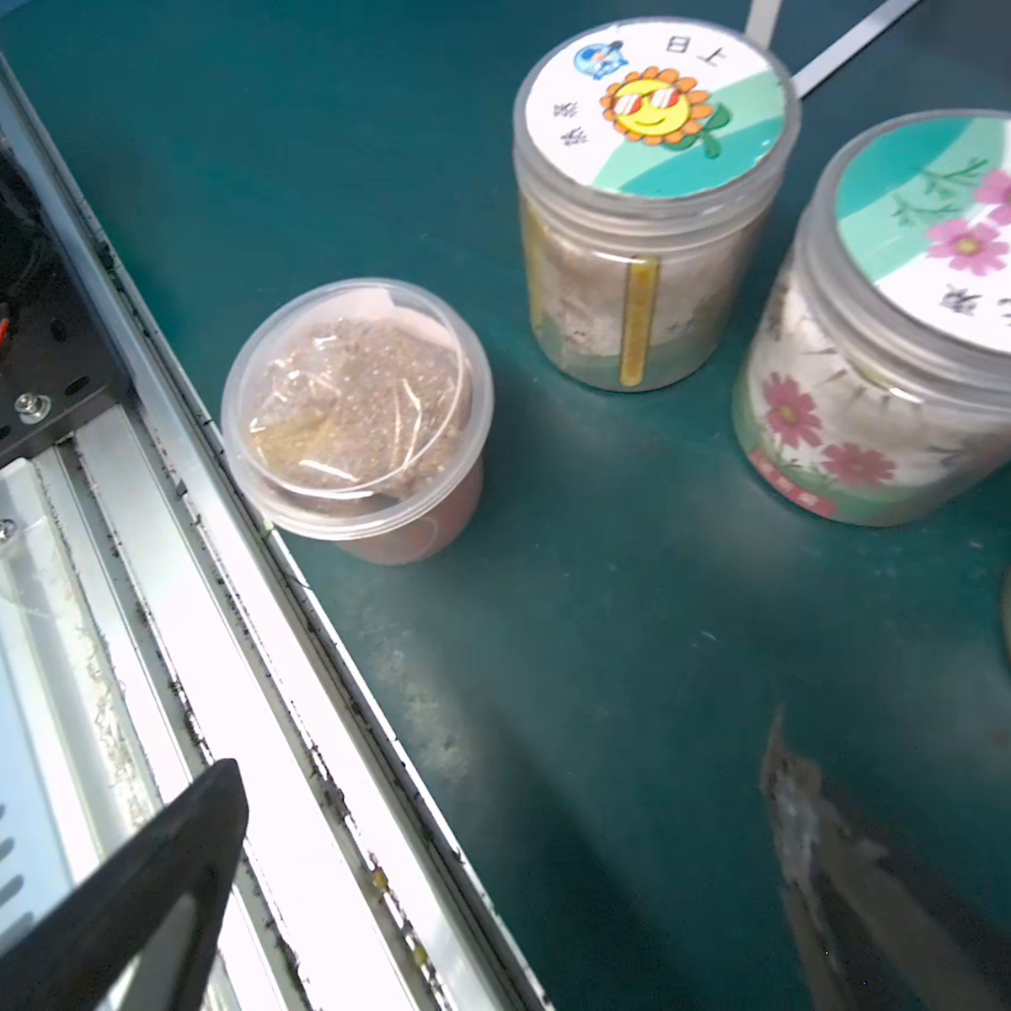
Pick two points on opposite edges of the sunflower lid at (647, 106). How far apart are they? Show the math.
Physical size ≈ 8.1 cm
Edge pixels: (523, 96), (785, 118)
Size in the image = √((785 − 523)² + (118 − 96)²) = 263 px
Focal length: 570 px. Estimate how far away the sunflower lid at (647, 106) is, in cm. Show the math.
Distance = focal length × physical size ÷ size in the image = 570 × 8.1 ÷ 263 = 17.6 cm
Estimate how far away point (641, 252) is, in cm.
17.3
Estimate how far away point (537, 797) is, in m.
0.178
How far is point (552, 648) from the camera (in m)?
0.196
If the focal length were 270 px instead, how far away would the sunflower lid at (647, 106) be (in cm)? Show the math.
Distance = focal length × physical size ÷ size in the image = 270 × 8.1 ÷ 263 = 8.3 cm
